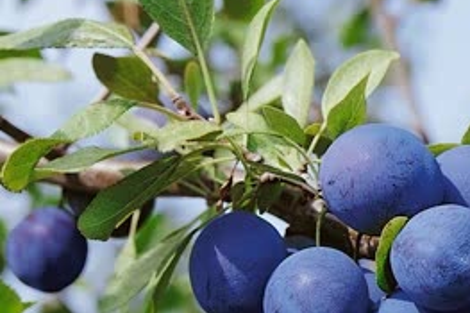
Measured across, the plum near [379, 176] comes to 2.8 cm.
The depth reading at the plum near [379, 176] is 50.6 cm.
